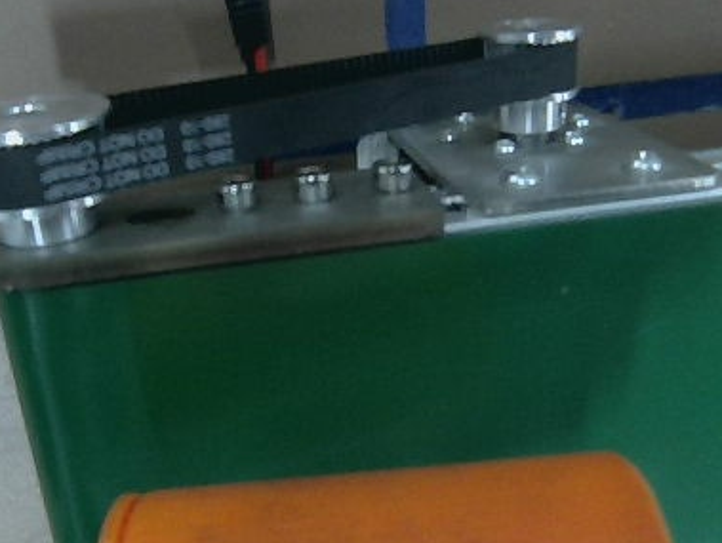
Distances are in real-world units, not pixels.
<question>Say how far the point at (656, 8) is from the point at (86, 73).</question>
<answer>That's roughly 5.6 inches.</answer>
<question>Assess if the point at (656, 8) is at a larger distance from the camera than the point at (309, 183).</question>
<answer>Yes</answer>
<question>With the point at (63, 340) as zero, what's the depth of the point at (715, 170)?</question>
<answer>Around 0.9 inches deeper.</answer>
